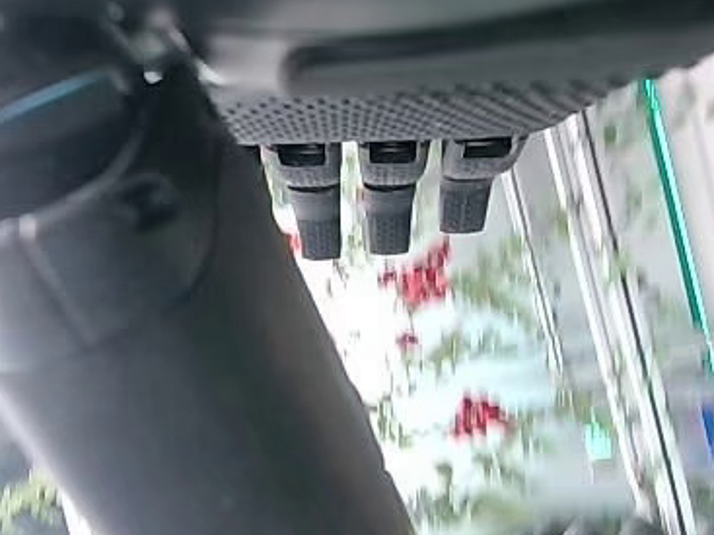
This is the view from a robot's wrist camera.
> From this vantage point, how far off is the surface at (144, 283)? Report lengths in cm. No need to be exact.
5 centimeters.
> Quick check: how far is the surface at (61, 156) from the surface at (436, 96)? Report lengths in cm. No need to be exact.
Looks like 4 centimeters.
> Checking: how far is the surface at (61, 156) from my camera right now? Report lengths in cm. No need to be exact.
Estimated at 5 centimeters.
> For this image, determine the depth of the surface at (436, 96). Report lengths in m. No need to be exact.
Approximately 0.07 meters.
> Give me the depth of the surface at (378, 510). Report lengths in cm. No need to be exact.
Somewhere near 7 centimeters.
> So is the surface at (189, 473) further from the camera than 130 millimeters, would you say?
no
